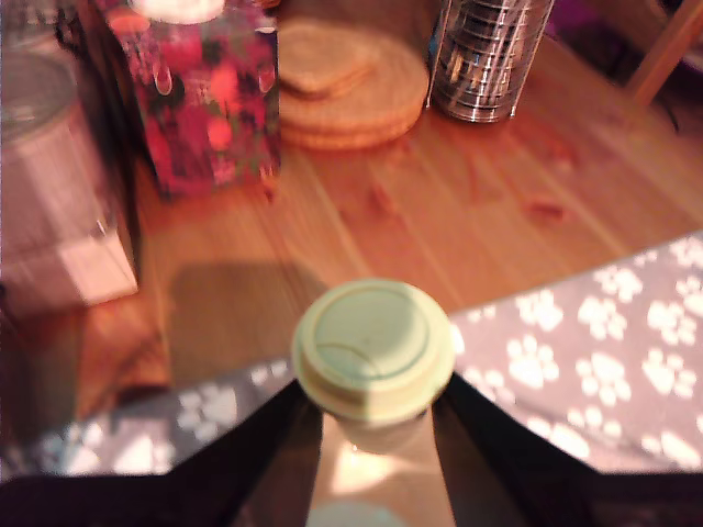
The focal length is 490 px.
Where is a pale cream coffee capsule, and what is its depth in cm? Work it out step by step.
Pixel: (372, 347)
Edges: (323, 411), (434, 300)
Size in the image = sqrt((434 - 323)**2 + (411 - 300)**2) = 157 px
True size ~ 3.5 cm
Depth = focal length * true size / size in the image = 490 * 3.5 / 157 = 10.9 cm
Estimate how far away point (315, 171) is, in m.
0.416
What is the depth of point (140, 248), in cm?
34.7
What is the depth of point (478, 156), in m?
0.447
